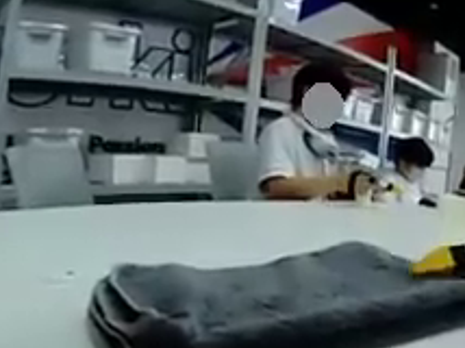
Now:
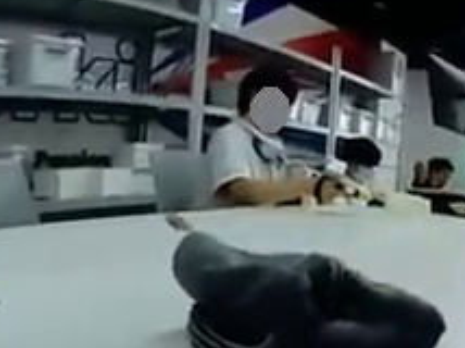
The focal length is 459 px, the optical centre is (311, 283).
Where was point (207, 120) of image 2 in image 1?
[261, 113]
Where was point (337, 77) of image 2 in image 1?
[391, 76]
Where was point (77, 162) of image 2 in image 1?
[131, 148]
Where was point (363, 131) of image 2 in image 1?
[416, 132]
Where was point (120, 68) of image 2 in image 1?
[176, 58]
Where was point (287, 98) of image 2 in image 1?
[341, 95]
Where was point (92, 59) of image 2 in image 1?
[148, 48]
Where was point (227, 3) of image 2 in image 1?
out of view
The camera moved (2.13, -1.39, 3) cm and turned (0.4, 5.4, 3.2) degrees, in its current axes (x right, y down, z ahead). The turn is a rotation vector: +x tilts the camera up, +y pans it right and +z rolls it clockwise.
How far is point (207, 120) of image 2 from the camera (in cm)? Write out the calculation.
Same point in image 1: (261, 113)
Lens distortion: too large to triangulate
Depth by eye ≈ 323.0 cm
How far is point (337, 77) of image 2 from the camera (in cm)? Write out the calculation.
Same point in image 1: (391, 76)
Lens distortion: too large to triangulate
Depth by eye ≈ 372.4 cm
